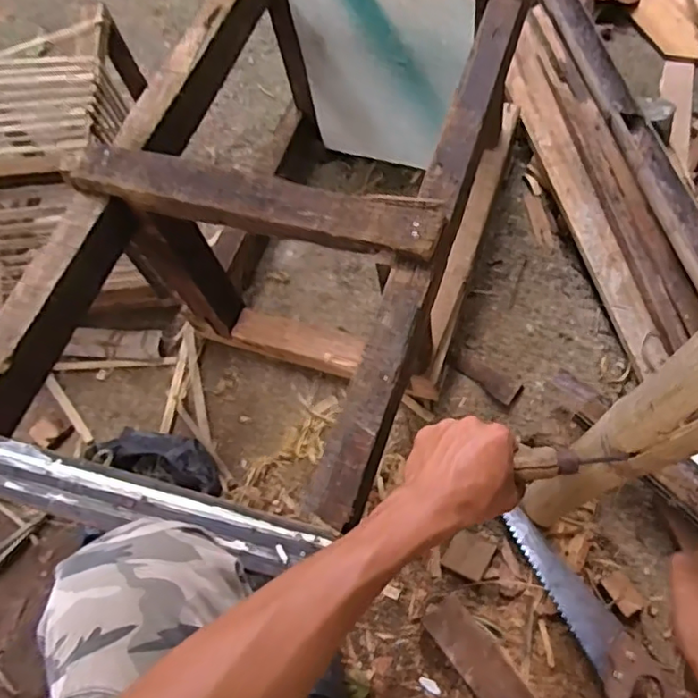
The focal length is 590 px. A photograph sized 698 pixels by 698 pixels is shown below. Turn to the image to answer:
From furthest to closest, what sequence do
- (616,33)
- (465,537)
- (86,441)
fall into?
(616,33)
(86,441)
(465,537)

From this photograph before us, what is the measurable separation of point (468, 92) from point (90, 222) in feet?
1.51

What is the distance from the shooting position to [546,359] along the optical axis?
3.016 feet

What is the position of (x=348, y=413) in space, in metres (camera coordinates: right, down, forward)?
(0.005, 0.065, 0.576)

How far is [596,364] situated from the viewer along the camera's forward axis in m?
0.91

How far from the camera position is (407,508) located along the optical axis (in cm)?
43.1

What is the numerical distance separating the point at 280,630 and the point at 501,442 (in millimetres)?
216

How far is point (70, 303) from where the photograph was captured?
723 mm

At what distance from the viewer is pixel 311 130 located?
1.17 meters

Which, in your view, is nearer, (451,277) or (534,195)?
(451,277)

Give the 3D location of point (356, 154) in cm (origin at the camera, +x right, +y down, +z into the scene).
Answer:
(2.9, -35.5, 116.4)

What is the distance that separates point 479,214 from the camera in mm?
968

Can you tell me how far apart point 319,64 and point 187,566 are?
887 mm

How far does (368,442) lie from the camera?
0.56 metres

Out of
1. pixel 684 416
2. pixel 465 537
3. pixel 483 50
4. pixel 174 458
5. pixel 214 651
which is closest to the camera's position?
pixel 214 651

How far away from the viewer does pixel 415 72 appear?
95.9 centimetres

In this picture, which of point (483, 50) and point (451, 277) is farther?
point (451, 277)

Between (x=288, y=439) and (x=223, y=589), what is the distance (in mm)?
518

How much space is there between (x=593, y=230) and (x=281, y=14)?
59.1 centimetres

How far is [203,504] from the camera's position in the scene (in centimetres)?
54.6

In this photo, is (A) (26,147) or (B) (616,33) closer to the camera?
(A) (26,147)

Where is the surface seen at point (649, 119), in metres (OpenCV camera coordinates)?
(0.530, -0.398, 1.003)

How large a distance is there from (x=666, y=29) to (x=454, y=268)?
0.77m
